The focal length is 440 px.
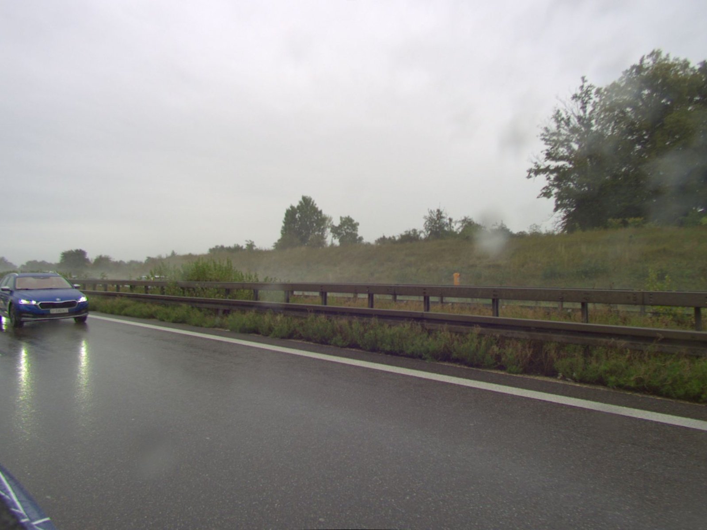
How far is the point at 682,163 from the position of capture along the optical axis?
38990 millimetres

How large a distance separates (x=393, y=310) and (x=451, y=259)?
2985cm

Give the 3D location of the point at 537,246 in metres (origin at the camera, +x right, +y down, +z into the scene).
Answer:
(14.99, -1.44, 35.82)

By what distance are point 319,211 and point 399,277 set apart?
42869 mm

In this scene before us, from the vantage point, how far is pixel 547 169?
4697 cm

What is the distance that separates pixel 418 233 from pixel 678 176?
80.4 ft

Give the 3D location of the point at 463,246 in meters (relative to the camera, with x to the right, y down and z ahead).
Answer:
(10.34, -1.67, 41.23)

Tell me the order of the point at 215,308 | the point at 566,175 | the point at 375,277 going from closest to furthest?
1. the point at 215,308
2. the point at 375,277
3. the point at 566,175

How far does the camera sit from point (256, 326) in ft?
34.5

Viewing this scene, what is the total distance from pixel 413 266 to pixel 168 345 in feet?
94.2

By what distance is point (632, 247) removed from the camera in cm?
2986

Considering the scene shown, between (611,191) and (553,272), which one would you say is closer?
(553,272)

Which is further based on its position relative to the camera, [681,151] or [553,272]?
[681,151]

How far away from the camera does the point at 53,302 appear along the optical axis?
1246 centimetres

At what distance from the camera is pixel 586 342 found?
596 centimetres

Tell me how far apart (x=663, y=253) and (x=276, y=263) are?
41.0 m

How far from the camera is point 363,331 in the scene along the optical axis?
8.39 meters

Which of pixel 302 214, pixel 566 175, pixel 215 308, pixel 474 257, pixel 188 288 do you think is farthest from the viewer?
pixel 302 214

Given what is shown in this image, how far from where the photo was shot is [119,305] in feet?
51.9

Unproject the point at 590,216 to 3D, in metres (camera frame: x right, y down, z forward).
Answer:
(22.76, -4.50, 42.21)

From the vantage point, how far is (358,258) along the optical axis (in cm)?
4745

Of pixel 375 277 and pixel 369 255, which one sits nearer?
pixel 375 277

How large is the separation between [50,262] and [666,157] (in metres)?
50.4
